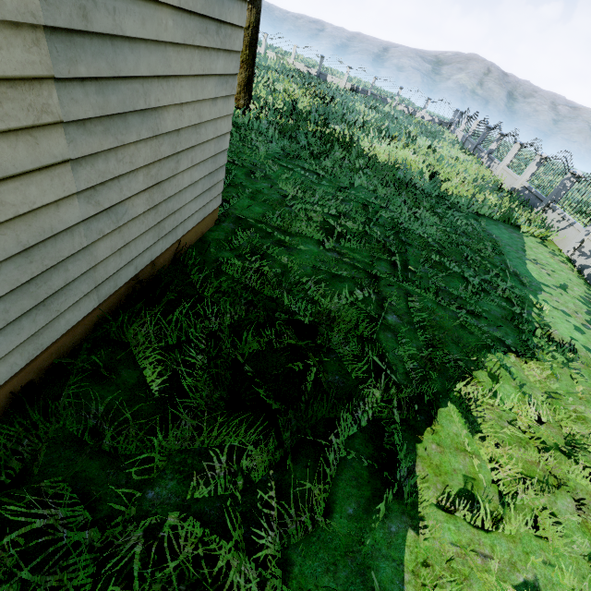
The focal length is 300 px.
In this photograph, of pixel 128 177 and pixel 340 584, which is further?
pixel 128 177

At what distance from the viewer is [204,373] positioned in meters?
2.91

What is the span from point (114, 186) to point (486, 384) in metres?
5.43

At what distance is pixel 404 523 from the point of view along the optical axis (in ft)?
9.11

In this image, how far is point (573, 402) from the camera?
4809 millimetres

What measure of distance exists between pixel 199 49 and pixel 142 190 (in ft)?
5.29

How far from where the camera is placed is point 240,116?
443 inches

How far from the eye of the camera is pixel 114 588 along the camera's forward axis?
1.81m

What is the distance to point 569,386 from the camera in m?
5.08

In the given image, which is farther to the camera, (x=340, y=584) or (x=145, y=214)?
(x=145, y=214)

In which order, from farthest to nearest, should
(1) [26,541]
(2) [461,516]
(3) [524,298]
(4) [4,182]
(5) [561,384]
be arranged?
(3) [524,298], (5) [561,384], (2) [461,516], (1) [26,541], (4) [4,182]

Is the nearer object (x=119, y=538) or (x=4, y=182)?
(x=4, y=182)

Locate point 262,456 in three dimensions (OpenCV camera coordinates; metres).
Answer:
(-0.31, 1.50, 2.75)

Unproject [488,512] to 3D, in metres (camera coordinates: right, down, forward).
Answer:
(1.95, 2.19, 2.98)

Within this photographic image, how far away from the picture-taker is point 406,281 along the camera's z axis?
6109mm

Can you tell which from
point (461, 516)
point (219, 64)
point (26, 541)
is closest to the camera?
point (26, 541)

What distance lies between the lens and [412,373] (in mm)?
4172

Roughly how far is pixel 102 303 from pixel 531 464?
543 cm

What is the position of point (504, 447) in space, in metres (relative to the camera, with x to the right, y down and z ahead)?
(2.65, 1.93, 3.75)

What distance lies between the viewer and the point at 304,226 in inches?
249

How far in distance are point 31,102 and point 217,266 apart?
3.04 m

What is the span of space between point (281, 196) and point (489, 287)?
5.50 meters

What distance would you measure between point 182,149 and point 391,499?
4.41 meters
